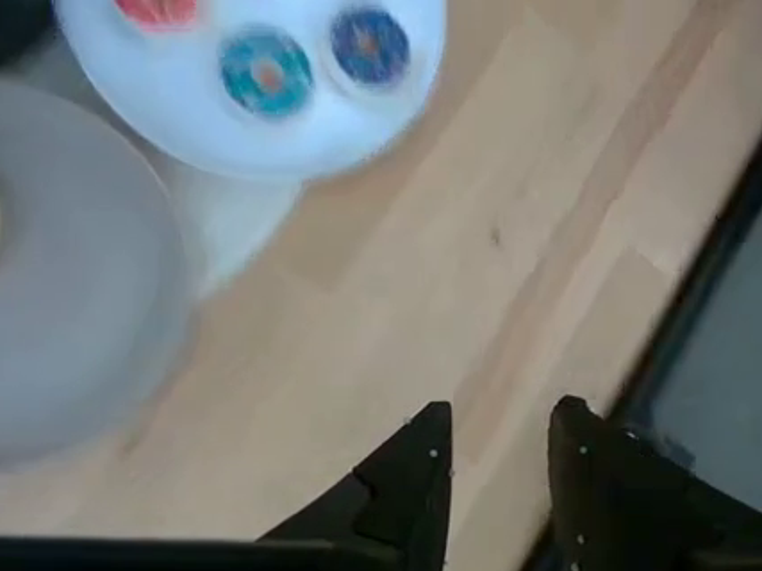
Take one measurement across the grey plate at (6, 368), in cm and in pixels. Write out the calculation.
Actual span ≈ 18.0 cm
Opposite edges: (23, 86), (23, 459)
Span in pixels = 459 - 86 = 373 px
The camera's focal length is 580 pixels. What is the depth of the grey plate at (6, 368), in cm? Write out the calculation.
Distance = focal length × actual span / span in pixels = 580 × 18.0 / 373 = 28.0 cm
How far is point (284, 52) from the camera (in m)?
0.319
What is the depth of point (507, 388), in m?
0.361
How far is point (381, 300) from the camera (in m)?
0.340
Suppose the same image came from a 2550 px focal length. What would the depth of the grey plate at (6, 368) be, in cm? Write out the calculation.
Distance = focal length × actual span / span in pixels = 2550 × 18.0 / 373 = 123.1 cm
